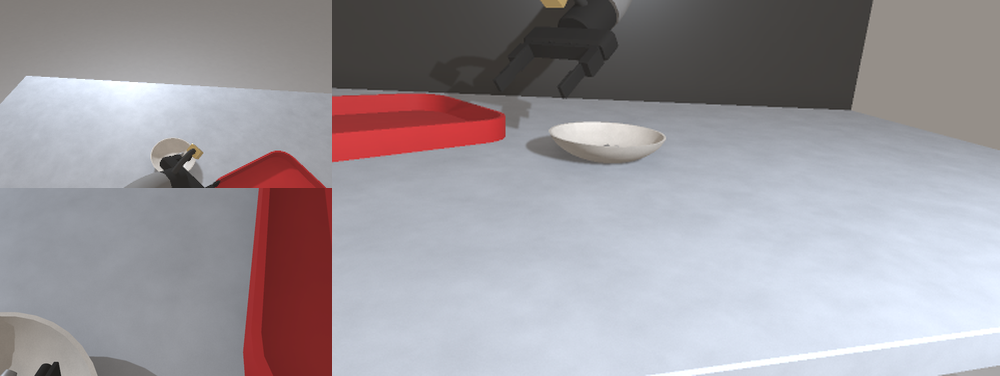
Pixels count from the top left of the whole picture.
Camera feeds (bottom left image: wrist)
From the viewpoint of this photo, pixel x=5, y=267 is 24 centimeters away.
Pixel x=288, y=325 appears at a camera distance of 19 centimeters.
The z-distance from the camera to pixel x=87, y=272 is 23 centimeters.
